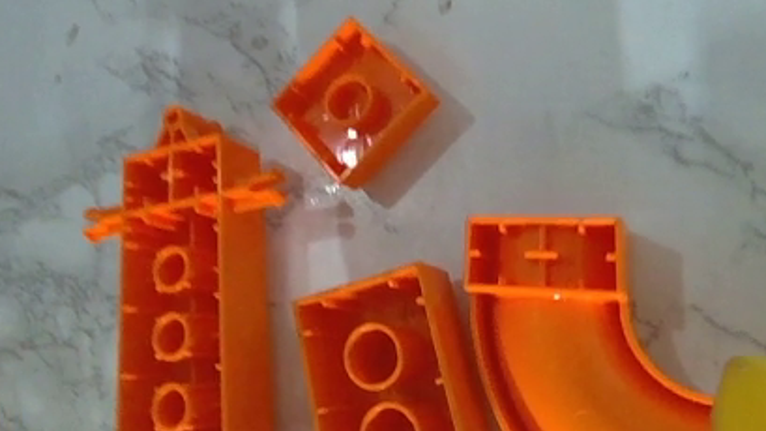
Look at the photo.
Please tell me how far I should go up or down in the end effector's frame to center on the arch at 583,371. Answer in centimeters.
down by 4
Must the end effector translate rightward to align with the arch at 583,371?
yes
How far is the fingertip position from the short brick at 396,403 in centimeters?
6
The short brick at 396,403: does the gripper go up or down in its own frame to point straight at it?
down
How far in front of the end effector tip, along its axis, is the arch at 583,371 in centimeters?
4
